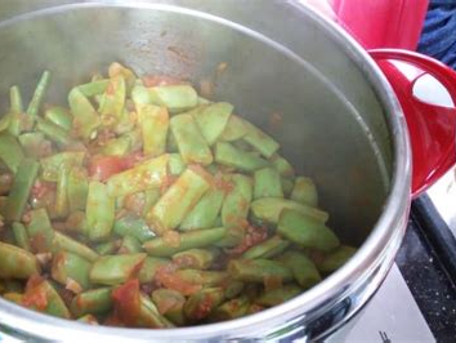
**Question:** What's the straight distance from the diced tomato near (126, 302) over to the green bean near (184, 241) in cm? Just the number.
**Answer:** 5.8

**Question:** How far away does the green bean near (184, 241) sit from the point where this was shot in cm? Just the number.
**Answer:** 53.7

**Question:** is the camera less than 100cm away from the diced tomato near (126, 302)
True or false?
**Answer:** true

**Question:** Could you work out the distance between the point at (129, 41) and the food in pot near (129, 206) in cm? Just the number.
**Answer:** 9.5

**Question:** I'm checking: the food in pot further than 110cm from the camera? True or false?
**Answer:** false

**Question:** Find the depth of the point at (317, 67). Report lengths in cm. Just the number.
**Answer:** 54.3

